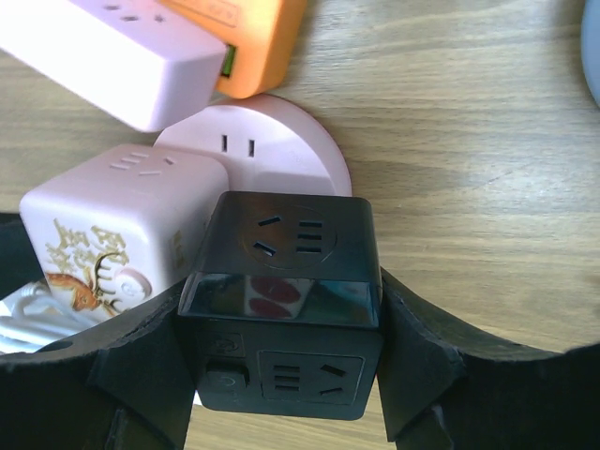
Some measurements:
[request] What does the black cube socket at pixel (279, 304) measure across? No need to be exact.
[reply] Somewhere near 0.06 metres.
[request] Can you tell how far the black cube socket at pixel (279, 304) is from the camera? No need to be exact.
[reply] 0.10 metres from the camera.
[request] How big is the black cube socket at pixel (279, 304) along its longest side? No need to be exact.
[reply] 0.08 metres end to end.
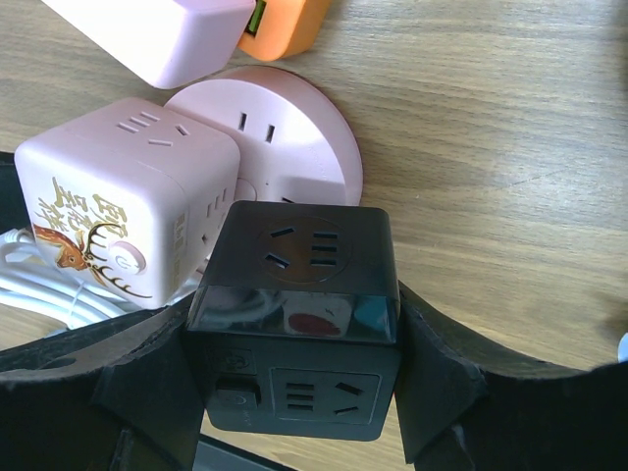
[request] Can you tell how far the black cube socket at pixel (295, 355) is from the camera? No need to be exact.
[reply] 0.10 metres from the camera.
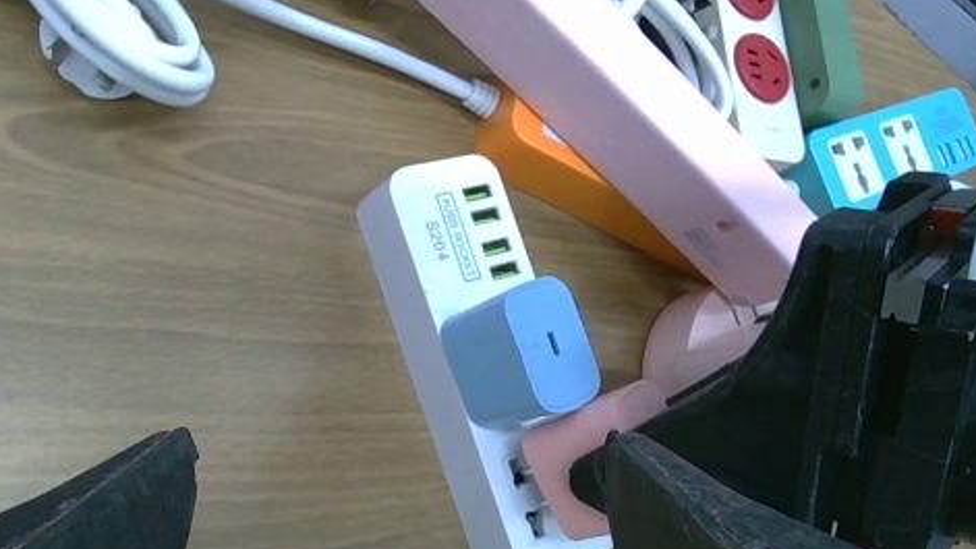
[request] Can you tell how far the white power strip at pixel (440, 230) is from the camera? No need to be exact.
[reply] 0.29 metres from the camera.
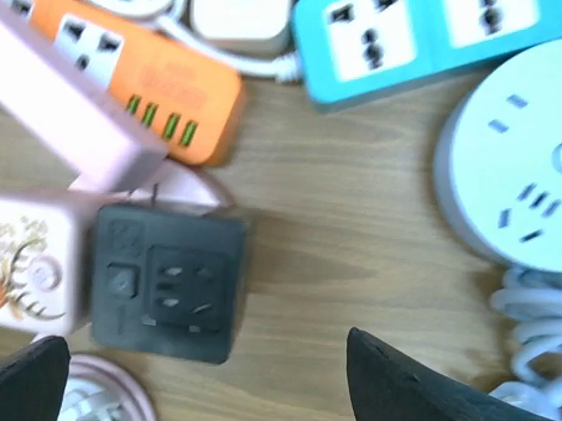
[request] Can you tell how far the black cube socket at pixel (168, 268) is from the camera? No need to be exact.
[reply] 0.19 metres from the camera.
